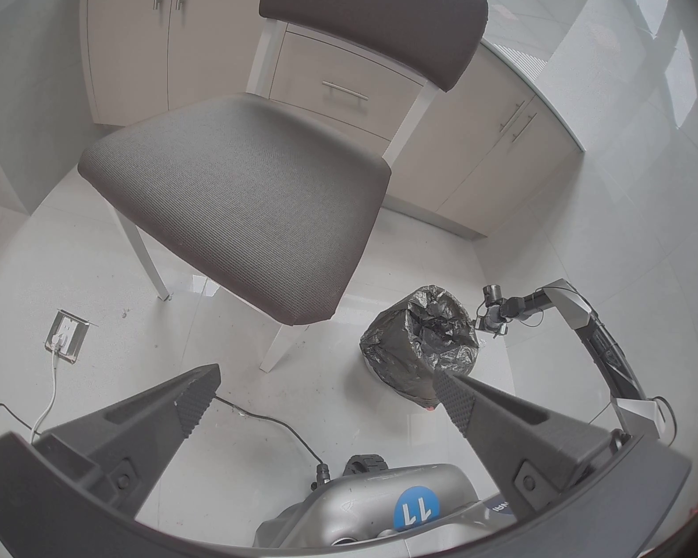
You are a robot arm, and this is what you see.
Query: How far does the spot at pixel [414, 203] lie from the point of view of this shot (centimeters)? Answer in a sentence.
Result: From the lens, the spot at pixel [414, 203] is about 101.1 cm away.
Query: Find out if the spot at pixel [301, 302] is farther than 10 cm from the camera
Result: Yep
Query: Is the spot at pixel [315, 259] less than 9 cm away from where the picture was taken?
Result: Nope
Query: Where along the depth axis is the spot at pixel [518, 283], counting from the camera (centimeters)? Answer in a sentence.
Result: Looking through the camera, the spot at pixel [518, 283] is about 99.7 cm away.
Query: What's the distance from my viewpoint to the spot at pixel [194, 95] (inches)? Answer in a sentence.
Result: The spot at pixel [194, 95] has a depth from the camera of 20.3 in.
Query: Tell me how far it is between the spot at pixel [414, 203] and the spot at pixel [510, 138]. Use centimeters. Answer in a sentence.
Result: Between the spot at pixel [414, 203] and the spot at pixel [510, 138], the distance is 49.5 cm.
